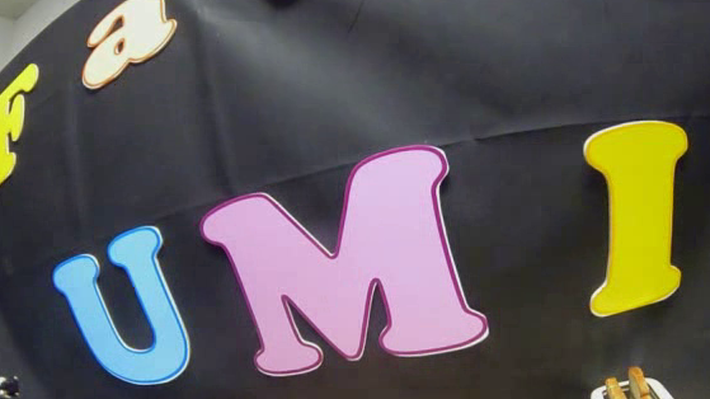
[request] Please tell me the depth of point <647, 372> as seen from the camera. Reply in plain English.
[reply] The depth is 18.7 in.
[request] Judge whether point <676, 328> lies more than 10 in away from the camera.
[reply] Yes.
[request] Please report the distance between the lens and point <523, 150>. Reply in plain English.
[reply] 19.0 in, roughly.
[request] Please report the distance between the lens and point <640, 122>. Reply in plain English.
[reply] Close to 17.3 in.
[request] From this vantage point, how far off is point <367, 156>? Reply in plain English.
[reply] I'd say 20.6 in.
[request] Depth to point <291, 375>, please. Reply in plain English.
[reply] It's 22.2 in away.
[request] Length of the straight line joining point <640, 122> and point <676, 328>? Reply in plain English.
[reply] Around 14.0 in, point to point.
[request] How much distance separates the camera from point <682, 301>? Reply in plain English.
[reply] I'd say 17.8 in.
